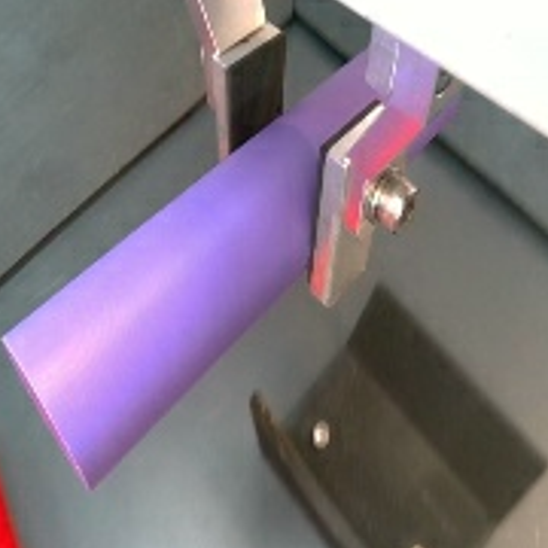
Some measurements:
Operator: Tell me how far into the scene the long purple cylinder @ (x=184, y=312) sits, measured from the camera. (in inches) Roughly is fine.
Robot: Approximately 5 in.
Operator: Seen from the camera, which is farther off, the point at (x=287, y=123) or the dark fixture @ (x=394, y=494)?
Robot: The dark fixture @ (x=394, y=494).
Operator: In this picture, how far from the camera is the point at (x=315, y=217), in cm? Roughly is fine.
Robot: Approximately 14 cm.
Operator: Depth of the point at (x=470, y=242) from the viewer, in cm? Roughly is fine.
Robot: Approximately 35 cm.
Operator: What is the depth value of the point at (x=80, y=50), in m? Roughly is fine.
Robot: Approximately 0.36 m.
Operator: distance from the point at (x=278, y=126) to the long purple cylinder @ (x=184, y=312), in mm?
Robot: Approximately 55 mm.
